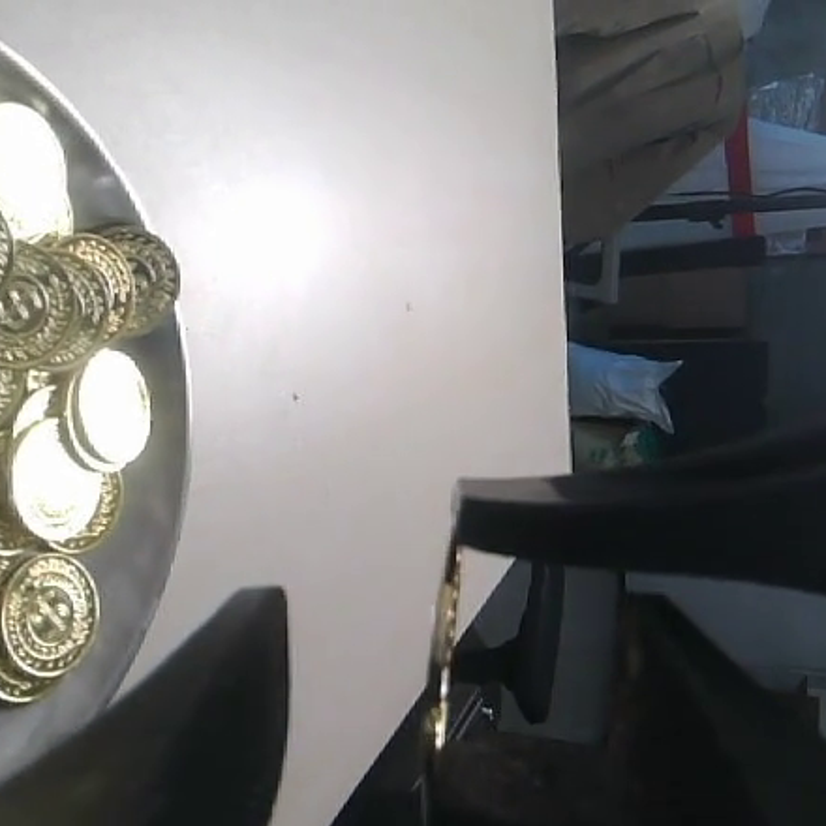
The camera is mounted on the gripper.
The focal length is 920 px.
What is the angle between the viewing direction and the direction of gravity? 67 degrees
